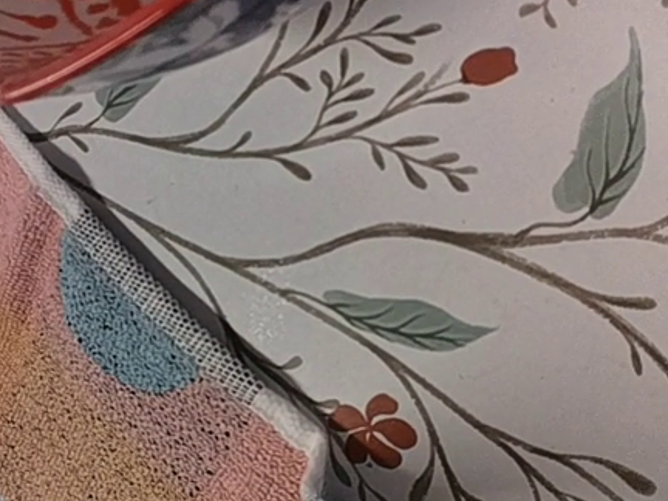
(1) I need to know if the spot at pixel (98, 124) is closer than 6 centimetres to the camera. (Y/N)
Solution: N.
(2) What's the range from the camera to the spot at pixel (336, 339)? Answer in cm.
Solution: 9.5 centimetres.
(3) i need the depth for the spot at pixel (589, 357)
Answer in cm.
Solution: 8.0 centimetres.
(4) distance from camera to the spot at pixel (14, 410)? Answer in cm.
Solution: 12.6 centimetres.
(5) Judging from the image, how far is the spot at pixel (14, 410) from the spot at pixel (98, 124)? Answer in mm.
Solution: 84 millimetres.
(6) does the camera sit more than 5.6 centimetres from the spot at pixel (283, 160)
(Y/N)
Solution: Y.
